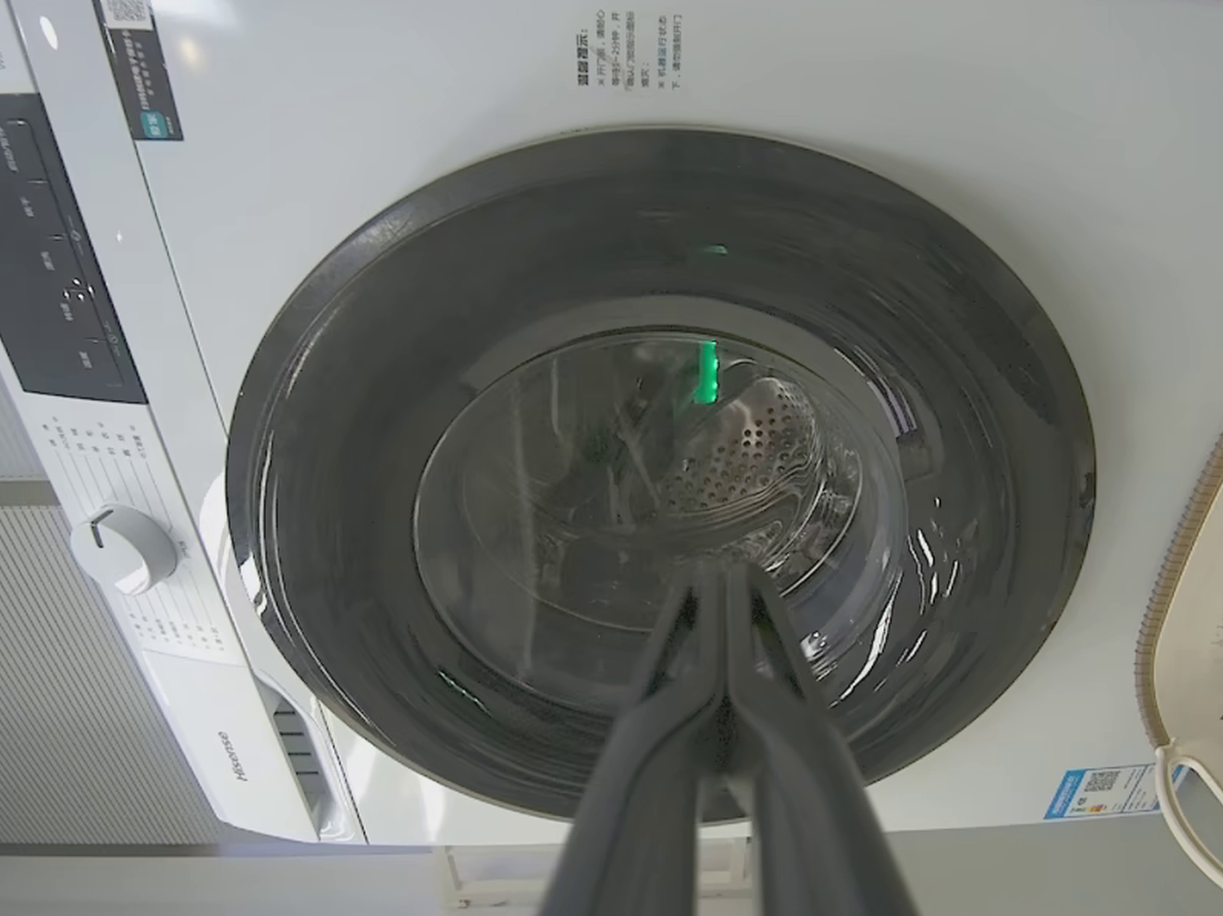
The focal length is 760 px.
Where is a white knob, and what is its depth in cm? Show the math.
Location: (120, 542)
Edges: (96, 513), (151, 587)
Apparent span = √((151 − 96)² + (587 − 513)²) = 92 px
True span ≈ 5.1 cm
Depth = focal length × true span ÷ apparent span = 760 × 5.1 ÷ 92 = 42.1 cm
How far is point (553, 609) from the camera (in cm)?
51.4
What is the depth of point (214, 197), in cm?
33.9
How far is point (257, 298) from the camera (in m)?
0.362
